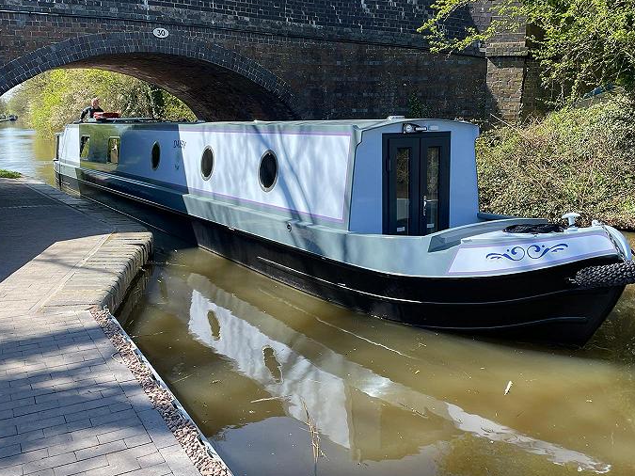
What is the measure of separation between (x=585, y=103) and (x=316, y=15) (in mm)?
5878

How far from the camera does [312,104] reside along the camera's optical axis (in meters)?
13.9

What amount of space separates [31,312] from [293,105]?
9.64 meters

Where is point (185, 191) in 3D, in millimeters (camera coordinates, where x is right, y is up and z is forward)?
(-1873, 665, 8872)

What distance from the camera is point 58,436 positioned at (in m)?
3.07

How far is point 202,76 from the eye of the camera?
46.5ft

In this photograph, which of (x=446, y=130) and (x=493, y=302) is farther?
(x=446, y=130)

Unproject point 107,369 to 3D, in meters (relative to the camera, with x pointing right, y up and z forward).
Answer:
(-1.28, -0.80, 3.86)

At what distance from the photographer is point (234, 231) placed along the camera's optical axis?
751cm

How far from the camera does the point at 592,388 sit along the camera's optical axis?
4.38m

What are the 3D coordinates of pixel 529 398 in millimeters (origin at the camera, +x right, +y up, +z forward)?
(1453, -1101, 4233)

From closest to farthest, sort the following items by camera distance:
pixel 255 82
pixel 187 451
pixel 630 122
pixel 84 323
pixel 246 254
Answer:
pixel 187 451
pixel 84 323
pixel 246 254
pixel 630 122
pixel 255 82

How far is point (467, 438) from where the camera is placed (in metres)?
3.75

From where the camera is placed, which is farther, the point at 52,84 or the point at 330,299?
the point at 52,84

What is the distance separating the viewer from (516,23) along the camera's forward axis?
12827 mm

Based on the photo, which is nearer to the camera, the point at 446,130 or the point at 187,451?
the point at 187,451

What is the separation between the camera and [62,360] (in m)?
3.95

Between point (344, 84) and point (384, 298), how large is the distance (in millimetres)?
9428

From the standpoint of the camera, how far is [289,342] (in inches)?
213

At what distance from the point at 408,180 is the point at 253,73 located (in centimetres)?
810

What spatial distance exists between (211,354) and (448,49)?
11340mm

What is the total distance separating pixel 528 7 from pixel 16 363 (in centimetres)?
1002

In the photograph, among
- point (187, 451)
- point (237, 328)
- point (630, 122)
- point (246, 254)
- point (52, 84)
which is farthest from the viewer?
point (52, 84)
